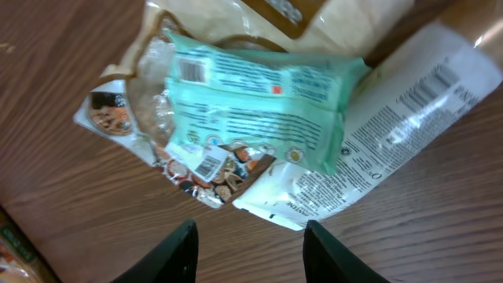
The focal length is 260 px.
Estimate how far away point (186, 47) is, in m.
0.156
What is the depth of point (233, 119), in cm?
16.4
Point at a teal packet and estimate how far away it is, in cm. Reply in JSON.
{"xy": [262, 99], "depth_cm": 15.3}
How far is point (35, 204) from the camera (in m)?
0.364
